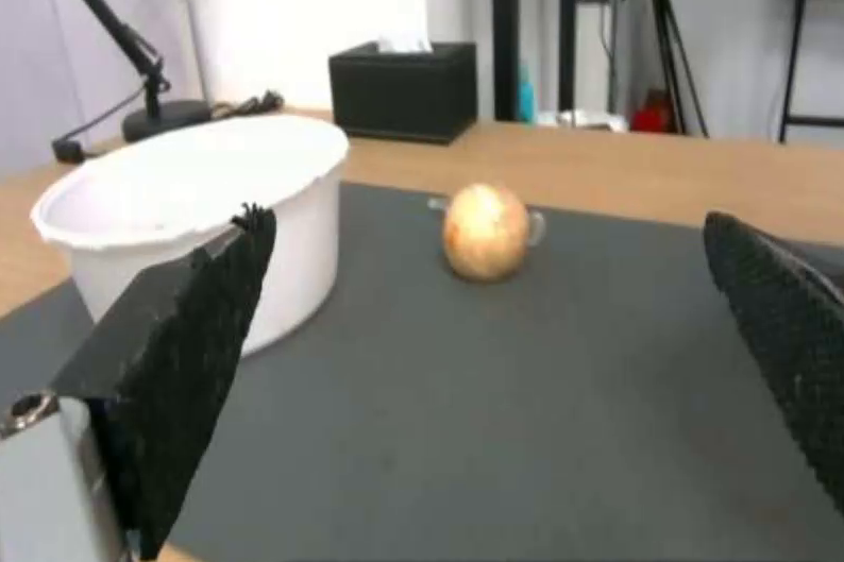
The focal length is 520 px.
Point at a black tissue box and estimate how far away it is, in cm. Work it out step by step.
Pixel: (403, 91)
Endpoints: (330, 89), (476, 89)
Apparent span = 476 - 330 = 146 px
Real span ≈ 22.6 cm
Depth = focal length · real span / apparent span = 520 · 22.6 / 146 = 80.5 cm
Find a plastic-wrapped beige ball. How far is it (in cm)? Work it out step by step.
Pixel: (485, 233)
Endpoints: (442, 224), (531, 243)
Apparent span = √((531 - 442)² + (243 - 224)²) = 91 px
Real span ≈ 7.7 cm
Depth = focal length · real span / apparent span = 520 · 7.7 / 91 = 44.0 cm
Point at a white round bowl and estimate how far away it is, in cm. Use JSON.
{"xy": [193, 194], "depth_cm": 50.2}
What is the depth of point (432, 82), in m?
0.729
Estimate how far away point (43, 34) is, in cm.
105.7
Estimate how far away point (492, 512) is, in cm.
27.7
